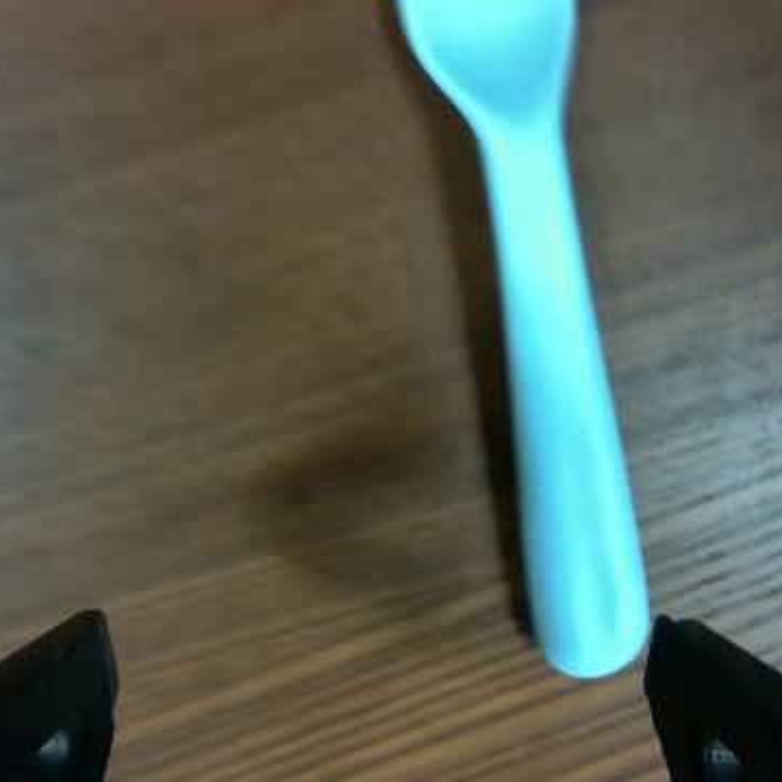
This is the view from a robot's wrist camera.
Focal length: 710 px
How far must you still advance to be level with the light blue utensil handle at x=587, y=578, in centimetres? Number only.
3.4
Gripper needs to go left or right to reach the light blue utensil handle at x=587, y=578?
right
